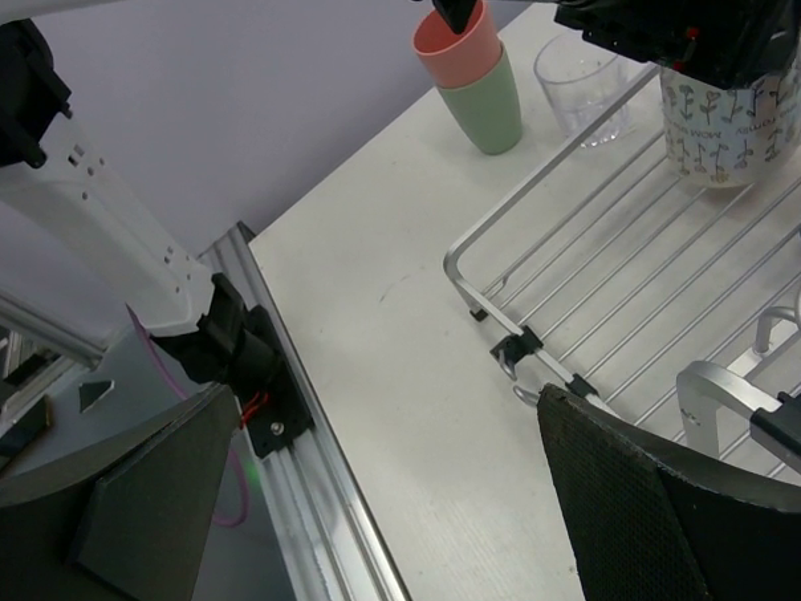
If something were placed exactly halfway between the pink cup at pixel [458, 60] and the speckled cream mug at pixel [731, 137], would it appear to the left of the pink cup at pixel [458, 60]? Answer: No.
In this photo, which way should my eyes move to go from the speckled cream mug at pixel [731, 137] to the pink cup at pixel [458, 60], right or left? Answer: Left.
